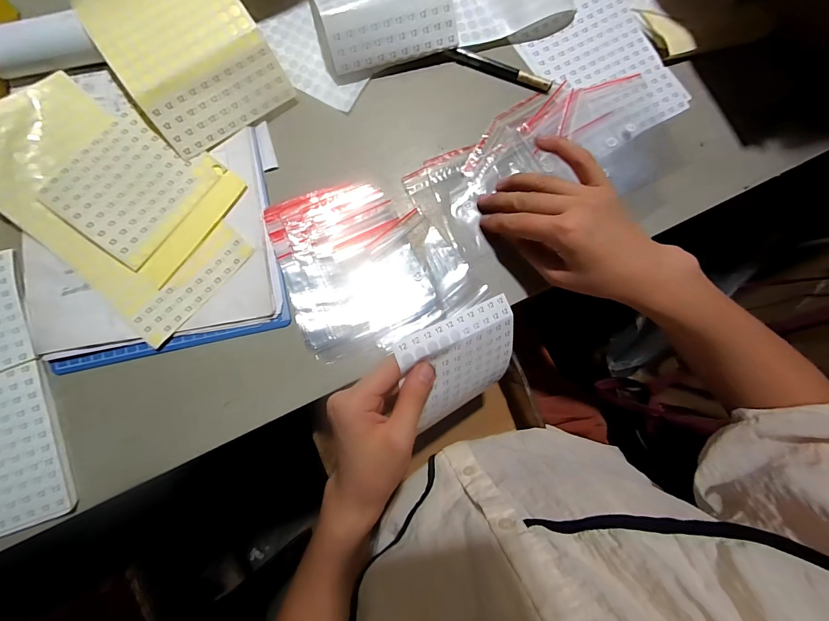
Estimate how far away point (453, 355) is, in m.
0.33
